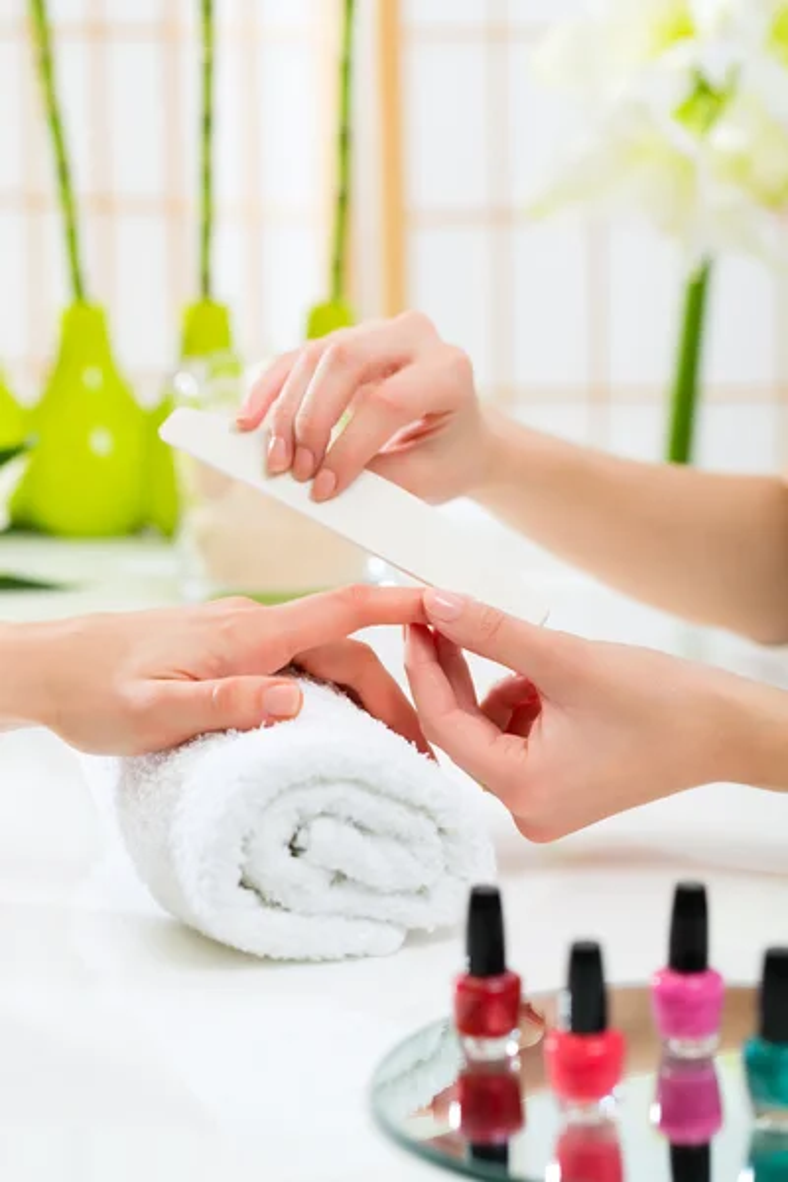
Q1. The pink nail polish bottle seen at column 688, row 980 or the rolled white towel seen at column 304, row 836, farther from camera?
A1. rolled white towel

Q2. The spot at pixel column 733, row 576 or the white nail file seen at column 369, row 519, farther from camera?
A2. spot at pixel column 733, row 576

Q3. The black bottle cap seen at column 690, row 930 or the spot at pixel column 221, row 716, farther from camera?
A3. spot at pixel column 221, row 716

